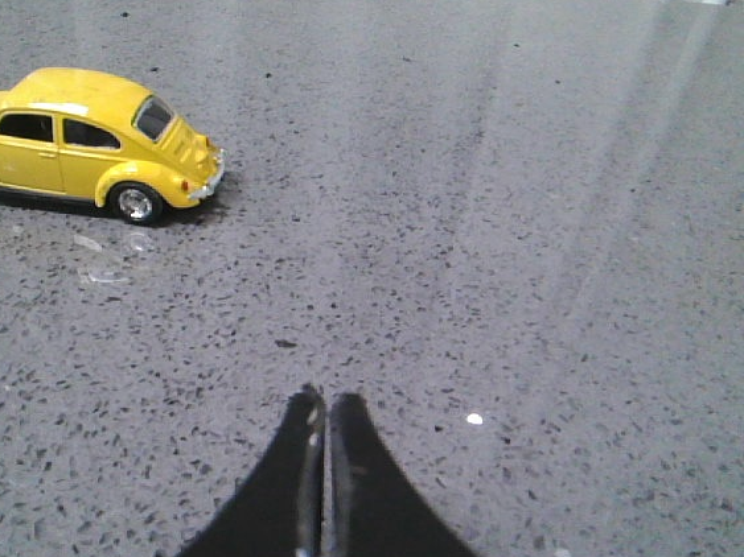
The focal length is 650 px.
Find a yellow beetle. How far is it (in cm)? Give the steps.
Location: (75, 132)
Endpoints: (58, 197), (76, 68)
Apparent span = sqrt((76 - 58)^2 + (197 - 68)^2) = 130 px
Real span: about 4.8 cm
Distance = focal length * real span / apparent span = 650 * 4.8 / 130 = 24.0 cm
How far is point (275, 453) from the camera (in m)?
0.090
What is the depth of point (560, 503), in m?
0.158
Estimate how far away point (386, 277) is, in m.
0.223
